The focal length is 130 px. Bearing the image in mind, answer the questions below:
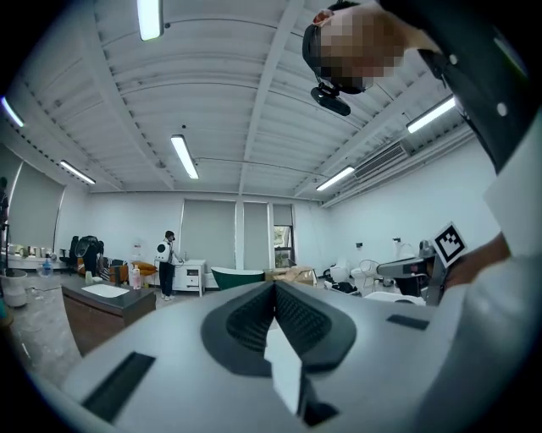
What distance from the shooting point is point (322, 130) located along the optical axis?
173.8 centimetres

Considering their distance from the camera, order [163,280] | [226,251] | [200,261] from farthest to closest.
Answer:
[226,251] > [200,261] > [163,280]

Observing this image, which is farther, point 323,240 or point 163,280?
point 323,240

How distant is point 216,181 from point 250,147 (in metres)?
1.732

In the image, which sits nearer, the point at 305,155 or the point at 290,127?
the point at 290,127

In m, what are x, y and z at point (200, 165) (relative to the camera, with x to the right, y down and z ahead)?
(-1.545, -1.139, 2.458)

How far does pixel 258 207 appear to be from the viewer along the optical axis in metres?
3.919

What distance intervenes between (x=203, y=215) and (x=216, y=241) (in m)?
0.829

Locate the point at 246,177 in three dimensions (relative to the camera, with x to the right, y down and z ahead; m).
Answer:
(-0.617, -1.016, 3.091)

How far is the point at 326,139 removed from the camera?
192.7 cm

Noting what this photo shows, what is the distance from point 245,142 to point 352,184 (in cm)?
298.3

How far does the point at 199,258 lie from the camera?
10.048 feet

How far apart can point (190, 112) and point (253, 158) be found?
1.404m

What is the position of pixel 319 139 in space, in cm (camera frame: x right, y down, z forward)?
(83.2, -134.8, 194.0)

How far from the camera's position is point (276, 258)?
3870mm

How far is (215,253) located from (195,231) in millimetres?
826

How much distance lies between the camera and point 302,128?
5.619ft

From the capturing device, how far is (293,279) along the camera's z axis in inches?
95.81

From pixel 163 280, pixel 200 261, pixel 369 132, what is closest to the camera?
pixel 369 132

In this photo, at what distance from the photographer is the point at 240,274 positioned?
2.689m

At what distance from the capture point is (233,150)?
2.164 metres

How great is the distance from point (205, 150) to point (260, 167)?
3.924 ft
